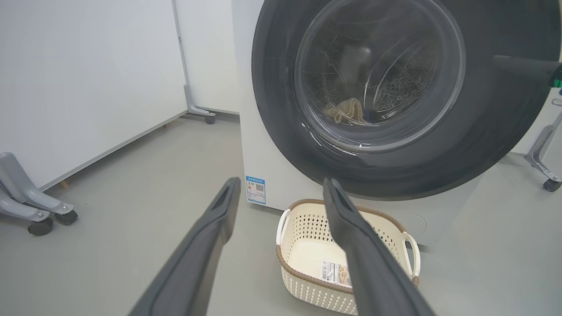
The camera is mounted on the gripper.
[INFO] pixel of the washing machine: (x=263, y=167)
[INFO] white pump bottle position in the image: not found
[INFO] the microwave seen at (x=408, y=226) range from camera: no microwave in this image
[INFO] estimated depth of the surface at (x=505, y=63): 12.5 in
